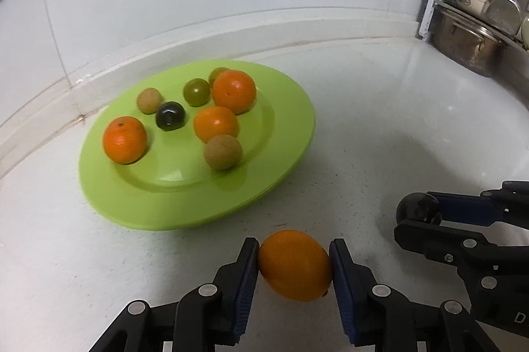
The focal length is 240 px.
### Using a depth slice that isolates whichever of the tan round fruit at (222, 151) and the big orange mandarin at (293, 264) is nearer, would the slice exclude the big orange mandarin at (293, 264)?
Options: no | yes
no

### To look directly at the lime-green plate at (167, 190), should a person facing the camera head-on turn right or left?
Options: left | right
right

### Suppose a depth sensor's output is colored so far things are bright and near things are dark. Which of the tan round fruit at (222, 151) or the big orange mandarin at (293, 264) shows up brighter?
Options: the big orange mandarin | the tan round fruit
the tan round fruit

